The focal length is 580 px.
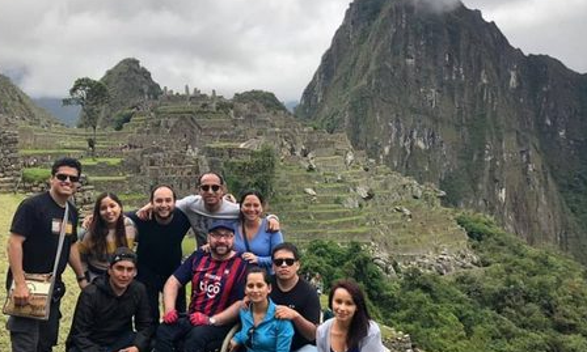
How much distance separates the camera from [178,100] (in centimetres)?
6034

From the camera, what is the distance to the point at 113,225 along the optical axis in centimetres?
534

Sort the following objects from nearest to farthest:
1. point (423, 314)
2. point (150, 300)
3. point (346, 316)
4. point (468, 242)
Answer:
point (346, 316) → point (150, 300) → point (423, 314) → point (468, 242)

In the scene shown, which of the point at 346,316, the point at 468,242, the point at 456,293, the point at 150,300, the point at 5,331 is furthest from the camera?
the point at 468,242

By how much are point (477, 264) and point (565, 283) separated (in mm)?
7314

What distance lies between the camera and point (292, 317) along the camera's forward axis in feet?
15.8

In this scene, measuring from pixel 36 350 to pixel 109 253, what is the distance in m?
1.06

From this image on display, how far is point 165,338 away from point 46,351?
115cm

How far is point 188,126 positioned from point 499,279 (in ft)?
91.0

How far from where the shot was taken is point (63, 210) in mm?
4922

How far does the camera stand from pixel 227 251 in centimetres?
517

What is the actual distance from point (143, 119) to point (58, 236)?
48295 millimetres

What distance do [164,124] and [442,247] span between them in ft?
84.6

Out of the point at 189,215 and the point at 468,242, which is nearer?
the point at 189,215

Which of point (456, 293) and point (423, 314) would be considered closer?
point (423, 314)

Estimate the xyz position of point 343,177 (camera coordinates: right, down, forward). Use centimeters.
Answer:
(464, 14, 5361)

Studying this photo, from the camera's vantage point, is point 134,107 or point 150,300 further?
point 134,107

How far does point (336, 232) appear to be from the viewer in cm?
3901

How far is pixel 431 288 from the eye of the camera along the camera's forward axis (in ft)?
126

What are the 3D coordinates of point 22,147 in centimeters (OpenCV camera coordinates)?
(-1449, -155, 3039)

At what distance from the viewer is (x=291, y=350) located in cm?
512

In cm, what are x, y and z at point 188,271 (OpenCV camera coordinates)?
(-99, 90, 535)

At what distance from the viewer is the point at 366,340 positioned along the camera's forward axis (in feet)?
15.3
